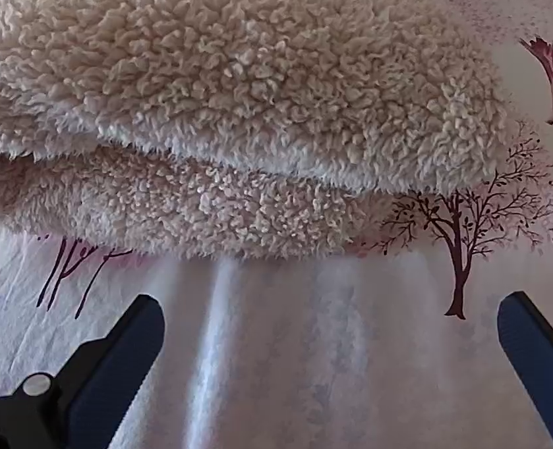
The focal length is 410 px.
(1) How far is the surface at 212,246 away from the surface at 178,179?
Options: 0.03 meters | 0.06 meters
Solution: 0.03 meters
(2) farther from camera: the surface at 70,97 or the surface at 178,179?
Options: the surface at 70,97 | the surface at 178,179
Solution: the surface at 178,179
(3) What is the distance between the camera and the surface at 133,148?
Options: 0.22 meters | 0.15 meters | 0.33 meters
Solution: 0.15 meters
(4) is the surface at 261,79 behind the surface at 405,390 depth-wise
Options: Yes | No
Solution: No
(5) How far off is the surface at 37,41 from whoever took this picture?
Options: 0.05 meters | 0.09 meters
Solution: 0.09 meters
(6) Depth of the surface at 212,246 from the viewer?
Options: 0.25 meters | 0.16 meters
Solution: 0.16 meters
